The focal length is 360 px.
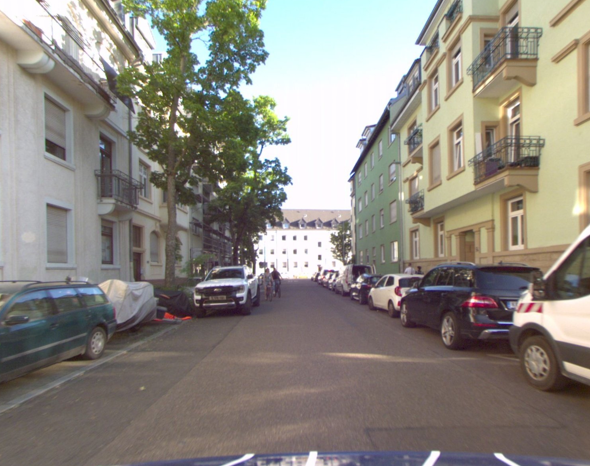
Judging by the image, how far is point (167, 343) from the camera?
8.94 meters

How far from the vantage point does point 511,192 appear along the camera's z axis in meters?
12.2

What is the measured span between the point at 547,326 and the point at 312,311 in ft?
35.3

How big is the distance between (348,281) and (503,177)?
11671mm

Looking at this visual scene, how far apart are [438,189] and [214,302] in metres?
10.8

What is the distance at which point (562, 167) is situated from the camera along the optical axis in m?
9.85

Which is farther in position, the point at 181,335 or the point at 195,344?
the point at 181,335

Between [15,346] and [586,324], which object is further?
[15,346]

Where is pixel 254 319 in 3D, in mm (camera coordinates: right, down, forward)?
(-1388, 3069, 12604)

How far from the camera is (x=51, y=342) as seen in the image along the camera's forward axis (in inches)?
222

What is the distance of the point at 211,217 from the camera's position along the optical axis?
1218 inches

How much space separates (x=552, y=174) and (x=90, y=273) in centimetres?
1553

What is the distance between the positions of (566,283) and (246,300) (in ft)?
32.7

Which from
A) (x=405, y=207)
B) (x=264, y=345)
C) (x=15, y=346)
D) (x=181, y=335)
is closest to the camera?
(x=15, y=346)

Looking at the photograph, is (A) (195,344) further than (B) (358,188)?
No

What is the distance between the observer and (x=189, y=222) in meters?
23.3

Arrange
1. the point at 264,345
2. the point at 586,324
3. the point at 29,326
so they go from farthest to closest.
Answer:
the point at 264,345 > the point at 29,326 > the point at 586,324

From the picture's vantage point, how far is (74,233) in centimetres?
1285

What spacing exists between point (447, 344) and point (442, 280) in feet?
4.95

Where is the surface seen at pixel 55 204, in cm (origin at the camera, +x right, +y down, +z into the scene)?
(-752, -84, 1200)

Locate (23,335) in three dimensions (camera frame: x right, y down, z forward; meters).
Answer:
(-3.73, 1.43, 5.09)

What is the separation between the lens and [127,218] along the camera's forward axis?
16.0 m

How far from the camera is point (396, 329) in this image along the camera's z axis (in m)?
9.98
